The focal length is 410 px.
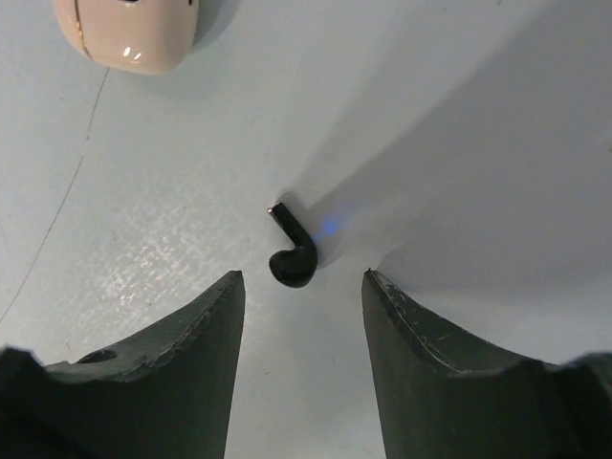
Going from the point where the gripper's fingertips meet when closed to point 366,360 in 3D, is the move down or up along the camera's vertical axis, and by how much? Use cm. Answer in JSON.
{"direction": "down", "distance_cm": 3.6}

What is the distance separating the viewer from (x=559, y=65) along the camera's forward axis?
108 millimetres

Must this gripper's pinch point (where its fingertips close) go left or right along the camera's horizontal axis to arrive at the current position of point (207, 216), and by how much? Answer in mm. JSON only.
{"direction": "left", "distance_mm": 38}

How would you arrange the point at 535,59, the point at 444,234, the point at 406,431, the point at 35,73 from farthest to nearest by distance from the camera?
the point at 35,73 > the point at 444,234 > the point at 535,59 > the point at 406,431

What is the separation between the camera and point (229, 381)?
118mm

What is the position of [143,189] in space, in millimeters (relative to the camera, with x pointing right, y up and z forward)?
(-66, 16, 168)

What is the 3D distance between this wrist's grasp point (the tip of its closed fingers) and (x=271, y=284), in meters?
0.02

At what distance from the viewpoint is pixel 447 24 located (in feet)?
0.37

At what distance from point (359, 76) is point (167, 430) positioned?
0.11 m

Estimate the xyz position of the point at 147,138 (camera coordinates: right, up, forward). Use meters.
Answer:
(-0.061, 0.035, 0.157)

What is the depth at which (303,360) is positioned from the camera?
7.00 inches

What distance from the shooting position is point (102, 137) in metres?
0.16

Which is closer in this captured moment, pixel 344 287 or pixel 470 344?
pixel 470 344

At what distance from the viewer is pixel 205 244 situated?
0.554 feet

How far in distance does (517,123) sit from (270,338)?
125mm

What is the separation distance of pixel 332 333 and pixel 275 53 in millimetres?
107

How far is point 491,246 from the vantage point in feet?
0.44

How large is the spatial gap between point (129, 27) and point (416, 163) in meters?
0.09

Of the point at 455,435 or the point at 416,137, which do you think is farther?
the point at 416,137

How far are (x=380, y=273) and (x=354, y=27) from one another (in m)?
0.08

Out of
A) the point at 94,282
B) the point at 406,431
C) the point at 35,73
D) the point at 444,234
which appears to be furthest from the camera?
the point at 94,282

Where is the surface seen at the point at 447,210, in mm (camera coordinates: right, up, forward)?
(46, 6, 133)

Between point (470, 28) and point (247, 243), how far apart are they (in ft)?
0.34

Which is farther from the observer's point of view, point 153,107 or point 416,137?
point 153,107

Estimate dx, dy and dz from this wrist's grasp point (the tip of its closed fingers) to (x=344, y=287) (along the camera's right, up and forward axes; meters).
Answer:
(0.016, -0.004, 0.007)

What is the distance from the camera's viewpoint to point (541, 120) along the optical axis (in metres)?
0.12

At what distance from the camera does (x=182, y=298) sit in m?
0.19
